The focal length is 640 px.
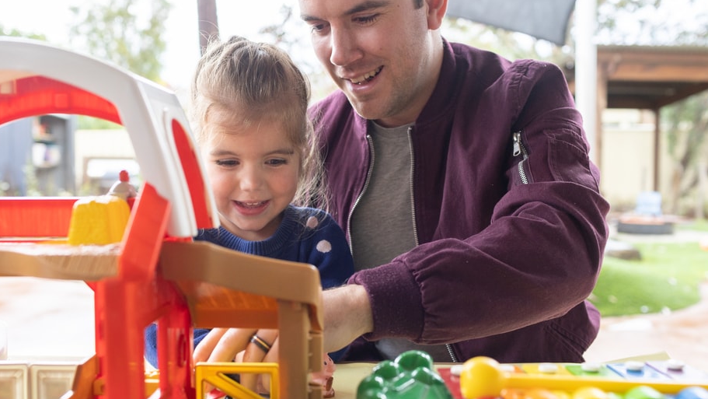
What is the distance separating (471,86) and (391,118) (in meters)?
0.21

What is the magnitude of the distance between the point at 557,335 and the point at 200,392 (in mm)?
840

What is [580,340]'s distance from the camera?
4.36ft

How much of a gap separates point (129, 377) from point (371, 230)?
1011mm

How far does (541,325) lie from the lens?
1.29 metres

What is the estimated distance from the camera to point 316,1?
4.18 feet

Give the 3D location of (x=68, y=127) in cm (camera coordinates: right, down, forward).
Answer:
(-444, -111, 989)

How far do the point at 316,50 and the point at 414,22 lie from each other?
0.74 ft

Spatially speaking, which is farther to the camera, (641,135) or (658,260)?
(641,135)

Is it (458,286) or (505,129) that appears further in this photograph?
(505,129)

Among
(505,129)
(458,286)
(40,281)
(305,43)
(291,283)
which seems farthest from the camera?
(40,281)

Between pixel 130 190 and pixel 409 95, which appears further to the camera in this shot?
pixel 409 95

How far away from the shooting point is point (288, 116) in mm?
1194

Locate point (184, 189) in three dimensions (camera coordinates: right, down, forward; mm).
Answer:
(-153, -9, 575)

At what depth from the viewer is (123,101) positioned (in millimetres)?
551

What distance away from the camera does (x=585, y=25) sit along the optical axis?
3191 mm

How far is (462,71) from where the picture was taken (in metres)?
1.45

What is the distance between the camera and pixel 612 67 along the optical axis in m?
5.57

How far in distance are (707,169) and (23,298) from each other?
9.81m

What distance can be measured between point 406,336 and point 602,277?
483 cm

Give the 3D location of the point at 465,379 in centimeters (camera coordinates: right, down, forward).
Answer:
(11, 17, 61)

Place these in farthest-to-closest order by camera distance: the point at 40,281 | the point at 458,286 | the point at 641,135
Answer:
1. the point at 641,135
2. the point at 40,281
3. the point at 458,286

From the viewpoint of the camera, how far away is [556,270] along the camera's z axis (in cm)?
93
